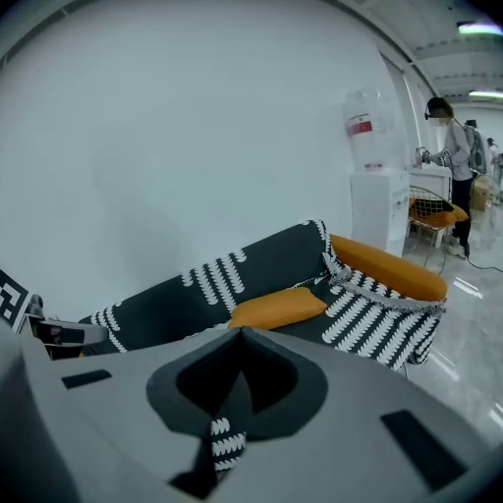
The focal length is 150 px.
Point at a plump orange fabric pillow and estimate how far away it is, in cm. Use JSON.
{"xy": [289, 307], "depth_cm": 49.6}
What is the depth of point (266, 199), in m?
0.663
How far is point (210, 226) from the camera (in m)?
0.630
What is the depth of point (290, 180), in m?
0.662
